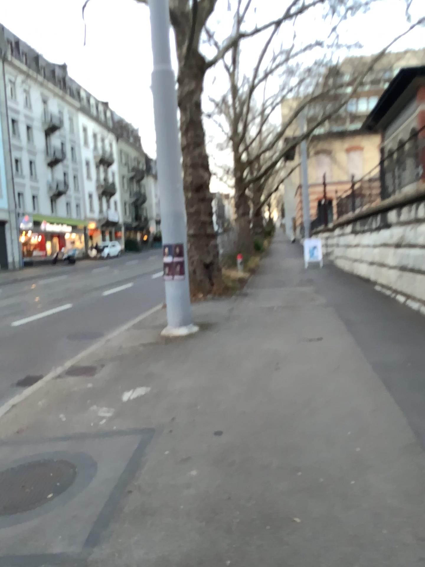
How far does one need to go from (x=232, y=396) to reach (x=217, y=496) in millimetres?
1700

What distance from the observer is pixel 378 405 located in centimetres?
396

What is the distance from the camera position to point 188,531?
2512 millimetres

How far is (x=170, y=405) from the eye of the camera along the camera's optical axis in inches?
175

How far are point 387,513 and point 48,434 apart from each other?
9.18ft

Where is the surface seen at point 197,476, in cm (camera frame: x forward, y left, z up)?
(309, 10, -132)

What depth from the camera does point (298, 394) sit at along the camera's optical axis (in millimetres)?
4395

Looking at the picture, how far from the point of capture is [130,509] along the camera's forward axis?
2.78 meters

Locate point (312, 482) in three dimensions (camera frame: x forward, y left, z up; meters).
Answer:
(2.88, -0.62, -1.27)

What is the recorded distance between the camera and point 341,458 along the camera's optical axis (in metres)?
3.15

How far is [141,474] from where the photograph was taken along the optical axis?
10.5 feet

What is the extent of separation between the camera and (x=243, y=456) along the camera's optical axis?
10.8ft

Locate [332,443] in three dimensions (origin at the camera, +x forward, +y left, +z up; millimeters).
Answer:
(3383, -874, -1202)

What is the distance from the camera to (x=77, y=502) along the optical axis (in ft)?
9.61
